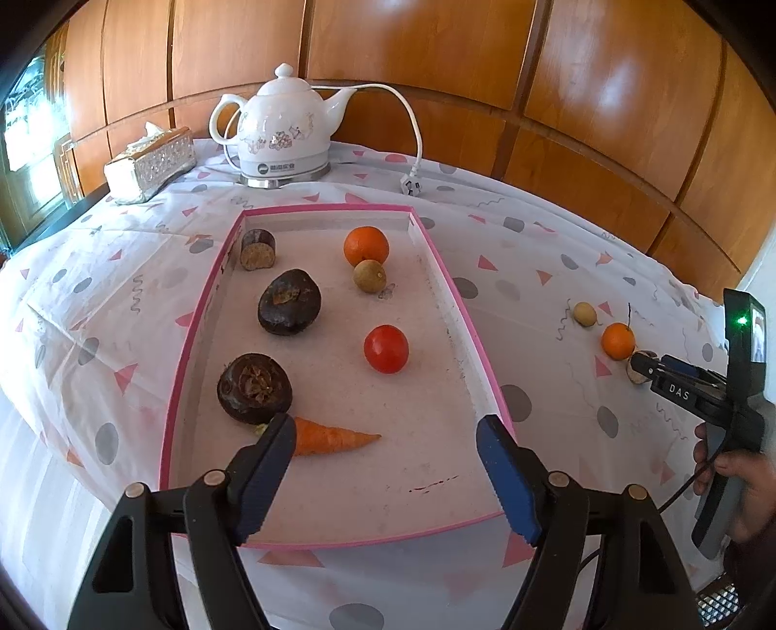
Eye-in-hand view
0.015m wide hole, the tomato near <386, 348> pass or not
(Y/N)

N

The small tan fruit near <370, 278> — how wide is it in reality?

About 0.027m across.

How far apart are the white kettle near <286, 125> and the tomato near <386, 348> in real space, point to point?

About 0.357m, straight-line.

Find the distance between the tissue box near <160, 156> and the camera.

The camera is 0.346m from the tissue box near <160, 156>.

